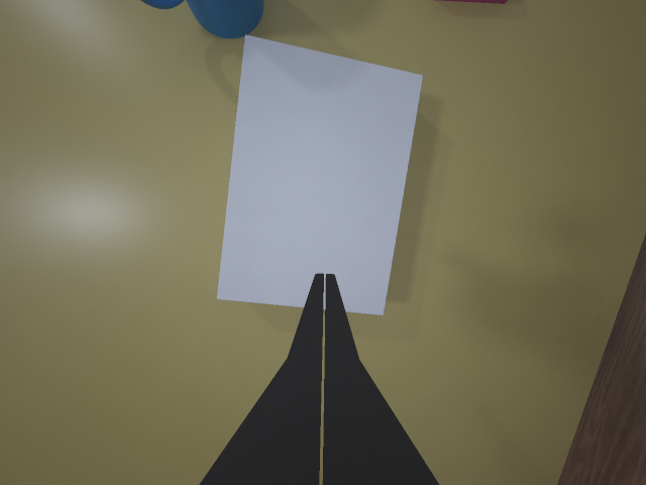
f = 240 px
From the jaws, how far left or right is the box located at (316, 176)? -> 0.9 cm left.
In this image, is the spot at pixel (604, 168) less than 70 cm from the tips of the fingers? Yes or no? -> Yes.
Report the distance the box located at (316, 176) lies ahead of the fingertips along the gripper's heading. -> 11.9 cm.
Measure how far the spot at pixel (426, 259) is from the gripper's fingertips. -> 19.7 cm.
